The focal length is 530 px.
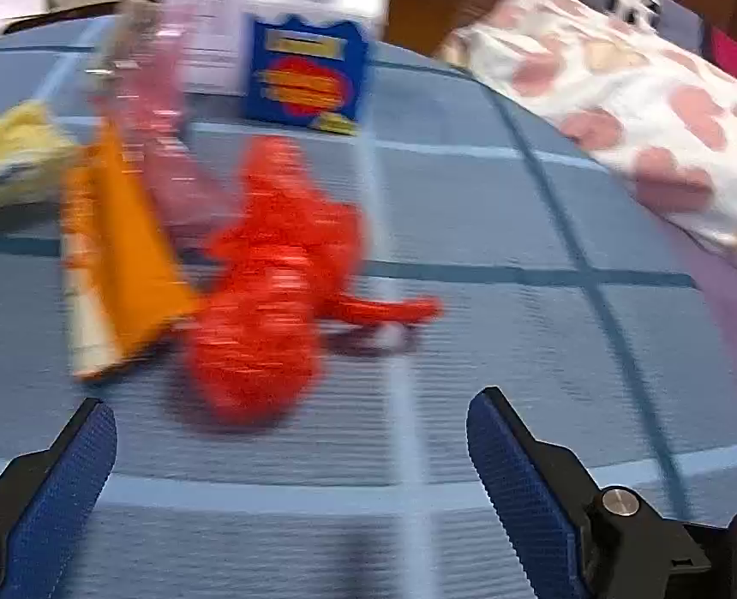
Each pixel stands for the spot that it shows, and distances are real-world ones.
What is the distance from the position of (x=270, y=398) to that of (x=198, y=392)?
0.031 meters

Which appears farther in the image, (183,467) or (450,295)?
(450,295)

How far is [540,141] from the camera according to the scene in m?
0.335

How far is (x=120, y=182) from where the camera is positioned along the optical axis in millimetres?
196

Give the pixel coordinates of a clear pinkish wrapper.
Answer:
[165, 128]

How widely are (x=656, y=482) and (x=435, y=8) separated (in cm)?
321.9

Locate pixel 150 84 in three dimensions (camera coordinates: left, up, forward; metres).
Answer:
(0.099, 0.100, 0.216)

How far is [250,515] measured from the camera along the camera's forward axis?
14.8cm

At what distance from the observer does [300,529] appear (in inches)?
5.86

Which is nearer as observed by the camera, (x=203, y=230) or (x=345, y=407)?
(x=345, y=407)

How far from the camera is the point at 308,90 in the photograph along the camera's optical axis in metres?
0.287

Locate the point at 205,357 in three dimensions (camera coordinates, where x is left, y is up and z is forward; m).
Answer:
(0.047, -0.017, 0.149)

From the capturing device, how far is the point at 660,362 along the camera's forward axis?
21.7 centimetres

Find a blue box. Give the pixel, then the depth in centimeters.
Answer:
(311,68), 27.7 centimeters

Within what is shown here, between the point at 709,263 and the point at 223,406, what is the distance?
27.32 inches

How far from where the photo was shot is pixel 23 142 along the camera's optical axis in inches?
7.16

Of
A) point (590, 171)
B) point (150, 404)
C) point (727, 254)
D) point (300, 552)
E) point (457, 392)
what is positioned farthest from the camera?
point (727, 254)

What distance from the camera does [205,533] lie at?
14.1 cm

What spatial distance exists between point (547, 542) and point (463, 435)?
0.342ft
